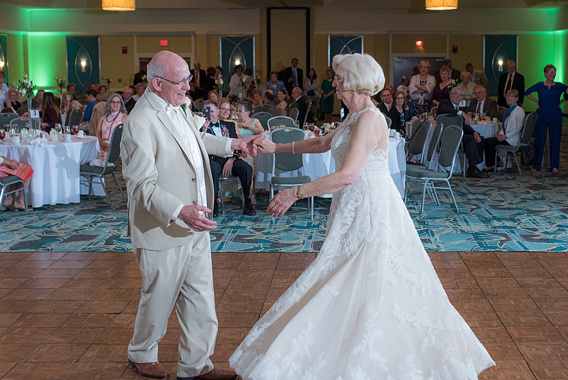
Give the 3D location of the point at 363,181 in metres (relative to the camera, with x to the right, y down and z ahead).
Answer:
(0.34, -0.04, 3.00)

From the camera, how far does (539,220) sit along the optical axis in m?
7.10

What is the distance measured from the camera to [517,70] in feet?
69.1

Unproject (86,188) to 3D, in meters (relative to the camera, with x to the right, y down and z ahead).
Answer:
(-2.52, -0.02, 9.08)

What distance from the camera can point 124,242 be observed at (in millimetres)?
6429

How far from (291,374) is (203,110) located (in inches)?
209

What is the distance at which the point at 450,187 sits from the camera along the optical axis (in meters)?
7.79

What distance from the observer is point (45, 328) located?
4229mm

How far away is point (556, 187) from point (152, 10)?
49.7 feet

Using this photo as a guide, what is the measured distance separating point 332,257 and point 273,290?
1.93 m

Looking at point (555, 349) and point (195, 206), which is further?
point (555, 349)

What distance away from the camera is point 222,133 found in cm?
772

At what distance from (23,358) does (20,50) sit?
19494mm

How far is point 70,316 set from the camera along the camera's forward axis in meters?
4.42

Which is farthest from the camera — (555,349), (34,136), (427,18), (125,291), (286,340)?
(427,18)

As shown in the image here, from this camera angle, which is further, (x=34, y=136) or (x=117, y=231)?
(x=34, y=136)

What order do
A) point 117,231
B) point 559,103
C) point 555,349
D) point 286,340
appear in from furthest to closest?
point 559,103, point 117,231, point 555,349, point 286,340

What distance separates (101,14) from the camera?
70.0 ft

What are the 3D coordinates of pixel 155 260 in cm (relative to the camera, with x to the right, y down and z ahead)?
(-57, 31, 315)

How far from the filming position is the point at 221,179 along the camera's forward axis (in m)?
8.09

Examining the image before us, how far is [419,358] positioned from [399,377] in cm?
12

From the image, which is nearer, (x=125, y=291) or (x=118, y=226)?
(x=125, y=291)

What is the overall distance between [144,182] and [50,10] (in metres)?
20.3
